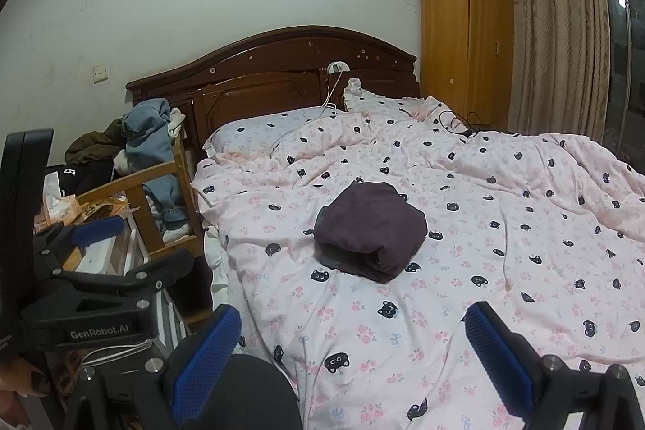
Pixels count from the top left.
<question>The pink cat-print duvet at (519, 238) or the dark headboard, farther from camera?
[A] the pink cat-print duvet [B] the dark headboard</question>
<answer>[B] the dark headboard</answer>
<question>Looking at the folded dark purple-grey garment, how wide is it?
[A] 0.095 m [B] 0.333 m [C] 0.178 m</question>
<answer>[C] 0.178 m</answer>
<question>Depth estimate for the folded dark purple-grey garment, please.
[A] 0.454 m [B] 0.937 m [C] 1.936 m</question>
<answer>[A] 0.454 m</answer>
